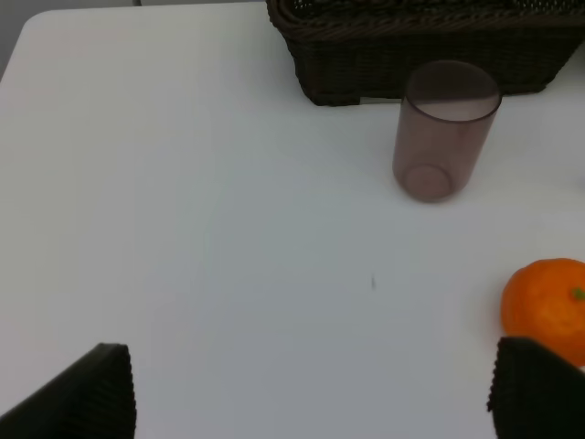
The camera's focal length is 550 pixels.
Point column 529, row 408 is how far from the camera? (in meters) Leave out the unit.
0.099
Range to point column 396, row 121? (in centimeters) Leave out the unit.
53.5
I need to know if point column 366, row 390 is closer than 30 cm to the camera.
nope
